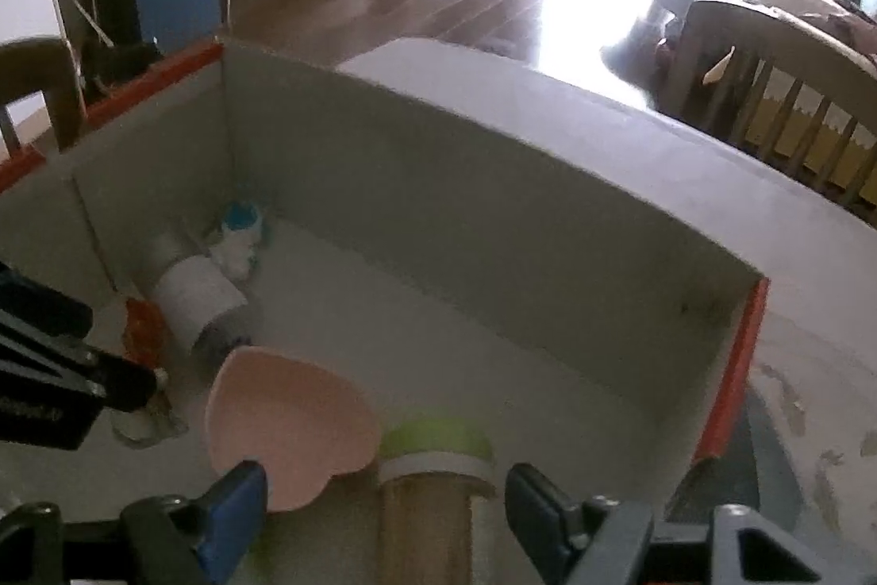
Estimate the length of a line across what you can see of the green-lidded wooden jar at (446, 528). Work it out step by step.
Physical span ≈ 4.0 cm
Edges: (377, 528), (493, 529)
Apparent span = √((493 - 377)² + (529 - 528)²) = 116 px
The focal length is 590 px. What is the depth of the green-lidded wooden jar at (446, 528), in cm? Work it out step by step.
Depth = focal length · physical span / apparent span = 590 · 4.0 / 116 = 20.3 cm
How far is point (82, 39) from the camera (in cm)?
176.7
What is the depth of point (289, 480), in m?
0.210
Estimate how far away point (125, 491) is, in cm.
23.1
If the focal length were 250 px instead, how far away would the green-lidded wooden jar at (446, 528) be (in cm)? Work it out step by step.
Depth = focal length · physical span / apparent span = 250 · 4.0 / 116 = 8.6 cm
